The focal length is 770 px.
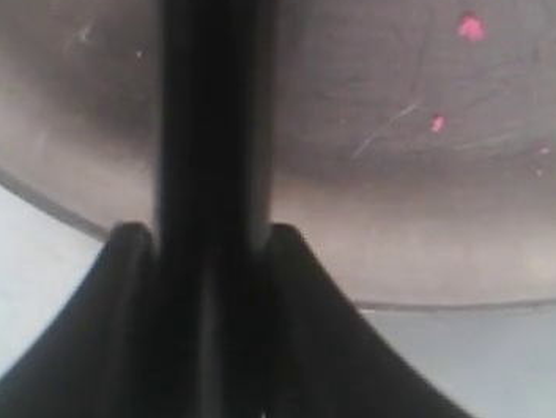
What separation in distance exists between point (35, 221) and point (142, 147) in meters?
0.032

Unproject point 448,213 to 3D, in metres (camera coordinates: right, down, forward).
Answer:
(0.032, 0.001, 0.155)

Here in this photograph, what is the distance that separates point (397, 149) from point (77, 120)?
6.2 centimetres

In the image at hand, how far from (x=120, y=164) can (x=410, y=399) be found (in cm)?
8.7

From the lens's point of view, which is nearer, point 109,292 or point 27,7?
point 109,292

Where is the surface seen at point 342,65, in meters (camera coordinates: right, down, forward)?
(0.012, -0.027, 0.146)

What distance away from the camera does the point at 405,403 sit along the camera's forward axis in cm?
7.8

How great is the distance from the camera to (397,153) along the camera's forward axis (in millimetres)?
153

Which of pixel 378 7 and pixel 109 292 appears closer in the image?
pixel 109 292

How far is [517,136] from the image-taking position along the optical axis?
0.151 m

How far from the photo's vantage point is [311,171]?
15.3cm

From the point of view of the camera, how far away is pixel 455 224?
15.6 centimetres

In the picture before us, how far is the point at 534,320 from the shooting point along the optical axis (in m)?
0.173

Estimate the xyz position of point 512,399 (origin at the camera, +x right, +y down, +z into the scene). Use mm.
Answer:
(50, 40, 181)

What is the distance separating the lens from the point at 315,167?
0.153 meters

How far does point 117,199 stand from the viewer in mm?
149

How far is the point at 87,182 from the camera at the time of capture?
0.486 feet

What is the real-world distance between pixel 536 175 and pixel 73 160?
0.288 ft

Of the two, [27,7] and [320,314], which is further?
[27,7]

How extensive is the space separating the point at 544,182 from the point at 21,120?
10.0cm

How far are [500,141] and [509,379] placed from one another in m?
0.056
